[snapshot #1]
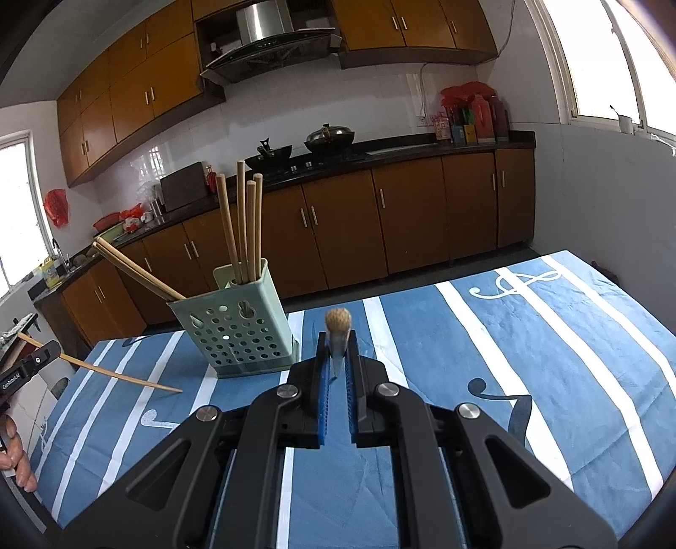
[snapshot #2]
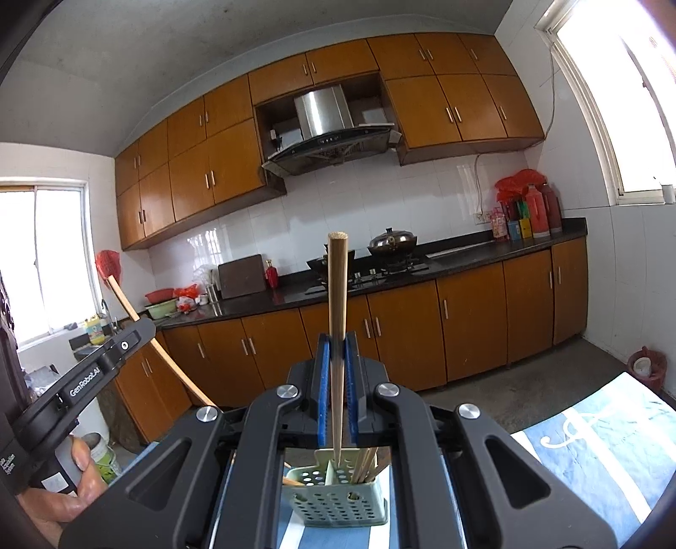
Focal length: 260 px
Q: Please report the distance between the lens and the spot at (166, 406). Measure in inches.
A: 57.5
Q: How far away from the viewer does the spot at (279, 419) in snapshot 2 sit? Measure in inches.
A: 2.6
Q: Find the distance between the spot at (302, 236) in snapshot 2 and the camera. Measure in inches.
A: 79.1
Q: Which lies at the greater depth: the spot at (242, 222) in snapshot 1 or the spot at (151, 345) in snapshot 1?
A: spot at (151, 345) in snapshot 1
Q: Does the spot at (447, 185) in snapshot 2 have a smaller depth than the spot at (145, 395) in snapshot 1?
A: No
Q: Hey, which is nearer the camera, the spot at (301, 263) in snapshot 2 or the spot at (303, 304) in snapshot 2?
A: spot at (303, 304) in snapshot 2
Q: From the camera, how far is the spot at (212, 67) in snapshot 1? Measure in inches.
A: 42.5
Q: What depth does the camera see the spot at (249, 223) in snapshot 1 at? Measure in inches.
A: 8.8
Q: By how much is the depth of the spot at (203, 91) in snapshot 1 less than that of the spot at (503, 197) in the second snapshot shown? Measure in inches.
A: 16.4
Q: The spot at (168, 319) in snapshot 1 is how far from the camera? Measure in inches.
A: 67.7
